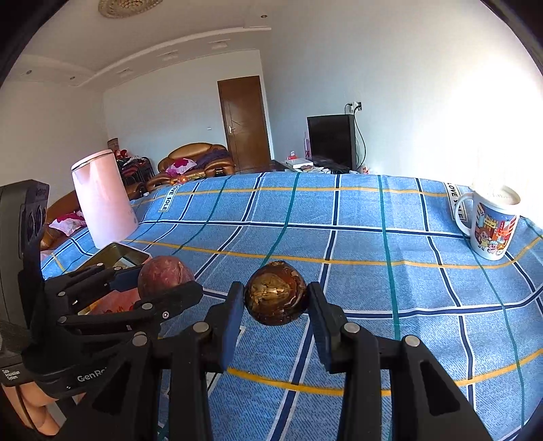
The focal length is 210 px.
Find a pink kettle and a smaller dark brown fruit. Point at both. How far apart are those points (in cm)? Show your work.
Pink kettle: pixel (101, 200), depth: about 34.1 cm
Smaller dark brown fruit: pixel (275, 298), depth: about 10.5 cm
Difference in the image plane: about 39.8 cm
Depth difference = 34.1 - 10.5 = 23.6 cm
Straight-line distance = sqrt(difference in the image plane^2 + depth difference^2) = sqrt(39.8^2 + 23.6^2) = 46.3 cm
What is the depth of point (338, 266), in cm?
24.0
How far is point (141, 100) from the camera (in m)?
2.942
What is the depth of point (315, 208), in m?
0.343
